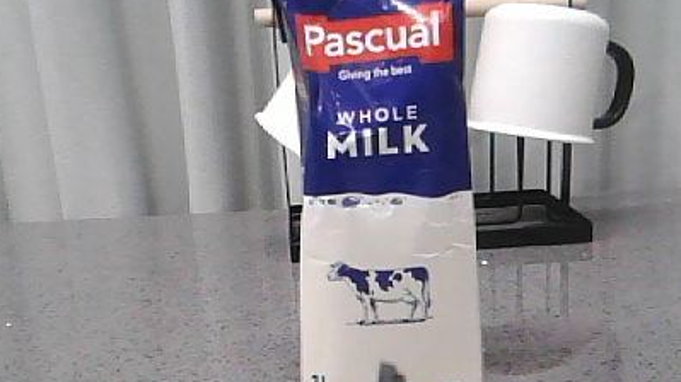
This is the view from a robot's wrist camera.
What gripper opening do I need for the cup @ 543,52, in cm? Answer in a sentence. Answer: The cup @ 543,52 is roughly 8.7 cm across.
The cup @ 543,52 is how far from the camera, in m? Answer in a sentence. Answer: The cup @ 543,52 is at a depth of 0.559 m.
